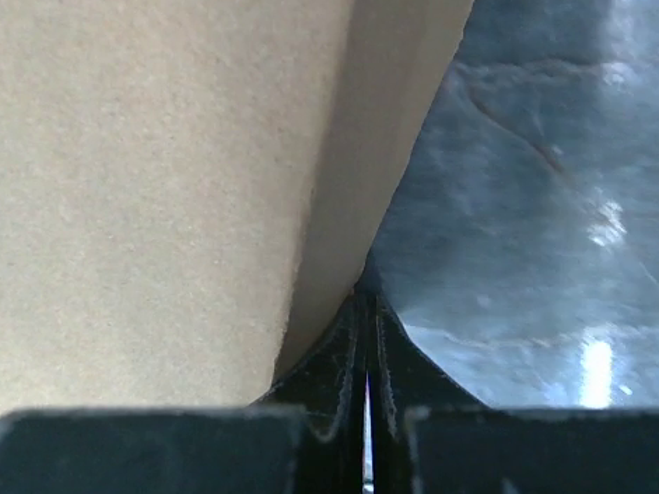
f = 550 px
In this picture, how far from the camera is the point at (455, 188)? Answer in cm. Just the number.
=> 12.6
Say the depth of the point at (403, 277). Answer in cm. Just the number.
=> 14.3
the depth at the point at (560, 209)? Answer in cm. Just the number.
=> 12.1
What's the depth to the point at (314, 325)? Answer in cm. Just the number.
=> 12.5
